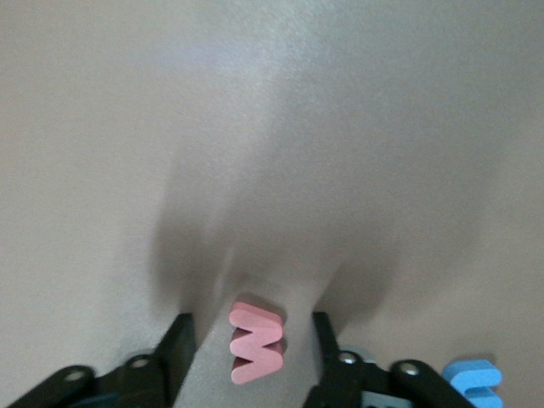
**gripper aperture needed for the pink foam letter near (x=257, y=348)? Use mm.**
Probably around 22 mm.

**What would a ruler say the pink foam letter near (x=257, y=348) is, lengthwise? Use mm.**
It comes to about 33 mm.

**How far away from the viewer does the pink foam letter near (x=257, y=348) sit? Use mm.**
Roughly 146 mm.

